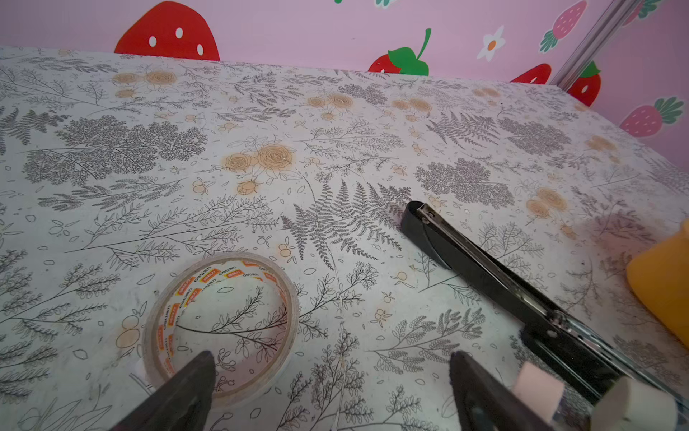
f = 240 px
Operator: What's the distance from the claw tips to the tape roll at 226,309?
a) 11.7 cm
b) 22.4 cm
Robot: a)
